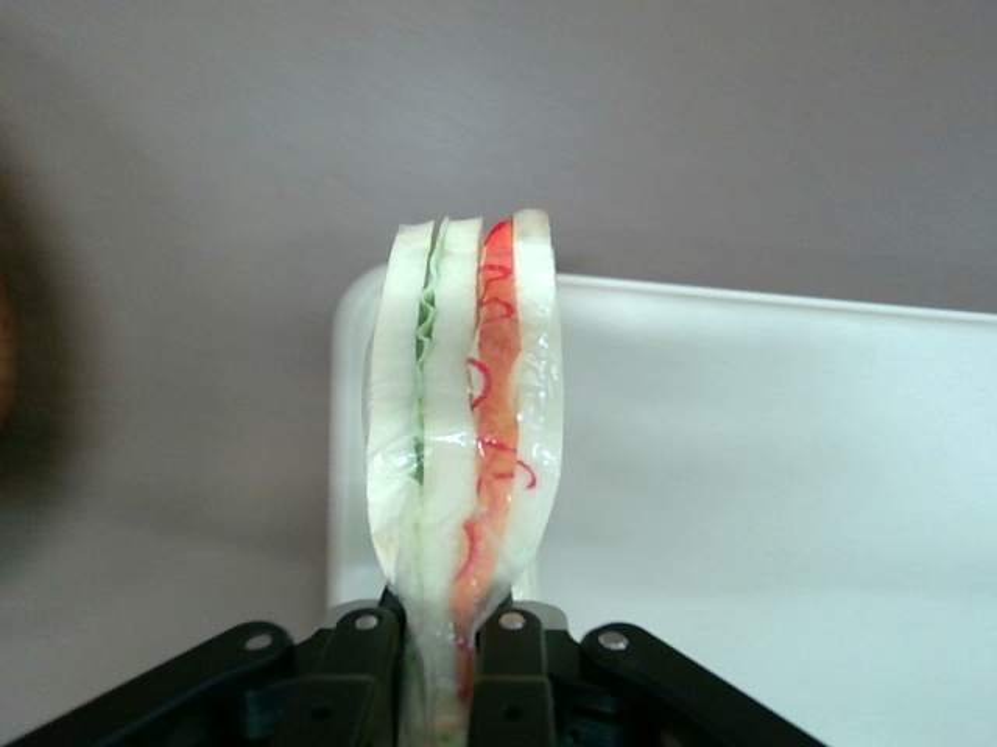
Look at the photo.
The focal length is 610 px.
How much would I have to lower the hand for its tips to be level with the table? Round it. 12 cm.
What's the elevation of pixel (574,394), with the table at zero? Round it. 0 cm.
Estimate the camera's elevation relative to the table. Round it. 26 cm.
